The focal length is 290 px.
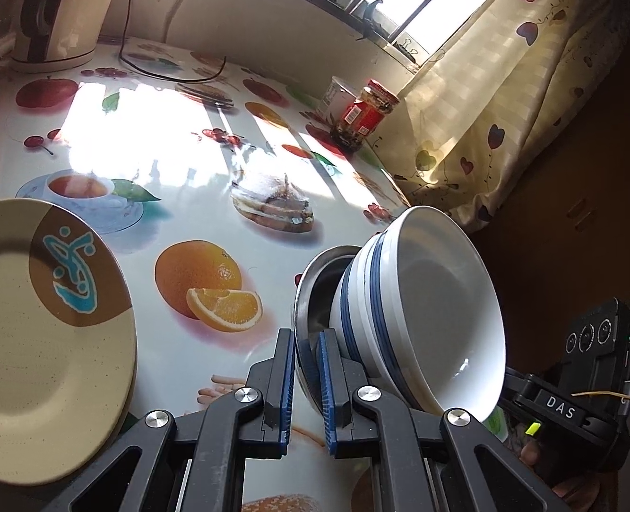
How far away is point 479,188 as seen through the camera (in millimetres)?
677

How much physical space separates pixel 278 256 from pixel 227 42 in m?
0.51

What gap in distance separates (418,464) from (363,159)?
53.5cm

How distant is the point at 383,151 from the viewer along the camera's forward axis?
66.3cm

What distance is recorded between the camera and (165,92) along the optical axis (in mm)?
299

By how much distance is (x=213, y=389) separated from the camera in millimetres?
152

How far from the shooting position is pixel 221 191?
0.25 meters

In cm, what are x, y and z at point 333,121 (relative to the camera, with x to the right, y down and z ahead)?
(3.8, -25.8, 51.6)

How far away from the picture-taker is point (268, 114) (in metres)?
0.42

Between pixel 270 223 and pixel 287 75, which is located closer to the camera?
pixel 270 223

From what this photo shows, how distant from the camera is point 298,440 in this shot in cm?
16.0

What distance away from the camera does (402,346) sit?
89 millimetres

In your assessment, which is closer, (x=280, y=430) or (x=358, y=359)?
(x=280, y=430)

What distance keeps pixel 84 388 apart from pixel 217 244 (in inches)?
5.80

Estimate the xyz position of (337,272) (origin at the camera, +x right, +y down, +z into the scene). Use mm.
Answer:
(11, 8, 140)

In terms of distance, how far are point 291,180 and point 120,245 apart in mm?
211

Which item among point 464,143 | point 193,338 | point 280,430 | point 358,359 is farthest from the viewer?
point 464,143

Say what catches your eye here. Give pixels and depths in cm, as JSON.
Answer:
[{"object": "bench", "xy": [194, 173], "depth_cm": 24.5}, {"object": "metal bowl", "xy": [306, 296], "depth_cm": 12.2}]
